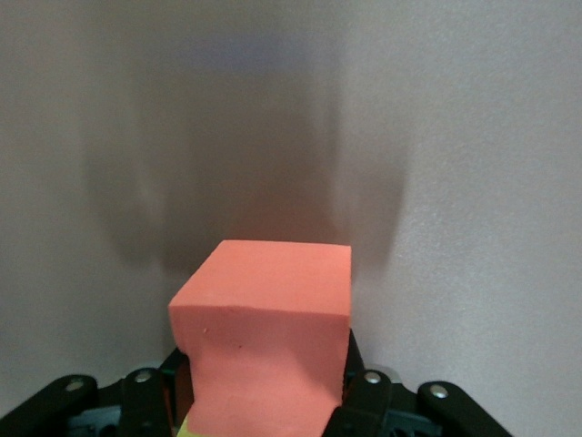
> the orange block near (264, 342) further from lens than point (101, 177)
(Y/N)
N.
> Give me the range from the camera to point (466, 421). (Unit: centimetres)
Close to 9.2 centimetres.
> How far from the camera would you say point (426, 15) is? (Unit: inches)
The camera is 5.1 inches from point (426, 15).
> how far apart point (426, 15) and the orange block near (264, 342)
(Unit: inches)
Around 5.1 inches.
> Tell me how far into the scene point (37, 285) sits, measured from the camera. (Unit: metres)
0.197 metres from the camera.
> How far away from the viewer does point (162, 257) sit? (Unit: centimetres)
Somewhere near 17.9 centimetres.
